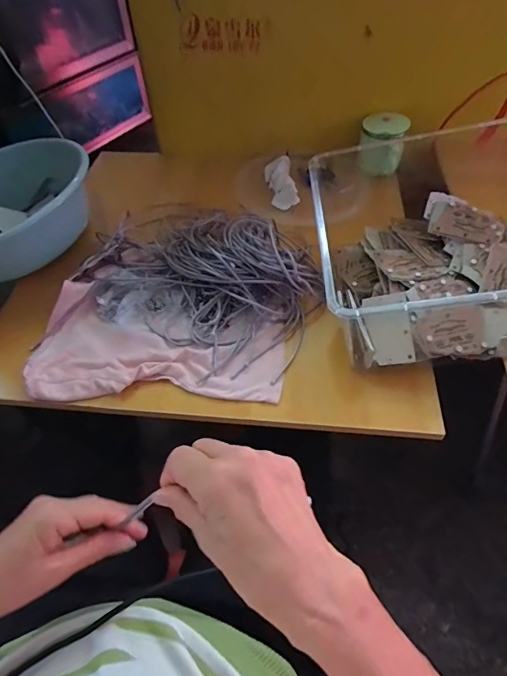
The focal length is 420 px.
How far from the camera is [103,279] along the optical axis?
584mm

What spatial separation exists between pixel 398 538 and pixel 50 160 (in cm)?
98.2

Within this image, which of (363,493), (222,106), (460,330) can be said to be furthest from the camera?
(363,493)

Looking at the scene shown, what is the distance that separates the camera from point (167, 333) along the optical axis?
56.3 centimetres

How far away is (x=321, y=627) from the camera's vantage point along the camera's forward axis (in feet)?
0.70

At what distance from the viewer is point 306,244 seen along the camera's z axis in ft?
2.09

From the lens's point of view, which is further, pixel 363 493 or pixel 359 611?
pixel 363 493

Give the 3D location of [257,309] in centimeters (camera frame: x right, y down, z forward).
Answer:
(0.6, -3.9, 58.2)

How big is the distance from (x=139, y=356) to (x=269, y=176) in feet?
1.43

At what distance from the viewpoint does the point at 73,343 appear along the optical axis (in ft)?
1.80

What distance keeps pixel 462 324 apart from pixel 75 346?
480mm

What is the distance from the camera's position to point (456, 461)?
899 mm

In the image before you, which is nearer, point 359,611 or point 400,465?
point 359,611

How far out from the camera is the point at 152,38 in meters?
0.74

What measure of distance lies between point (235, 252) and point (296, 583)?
427 millimetres

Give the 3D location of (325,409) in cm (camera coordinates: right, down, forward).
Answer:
(8.5, 8.4, 49.7)

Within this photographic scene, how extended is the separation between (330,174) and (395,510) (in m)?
0.70

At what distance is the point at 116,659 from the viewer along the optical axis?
0.32m

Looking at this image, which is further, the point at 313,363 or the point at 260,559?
the point at 313,363

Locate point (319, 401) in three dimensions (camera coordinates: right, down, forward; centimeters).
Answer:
(8.0, 7.6, 50.4)

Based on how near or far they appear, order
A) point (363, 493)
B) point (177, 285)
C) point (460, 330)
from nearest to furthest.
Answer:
point (460, 330)
point (177, 285)
point (363, 493)

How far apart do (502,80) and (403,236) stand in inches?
14.27

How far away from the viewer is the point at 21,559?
0.31 metres
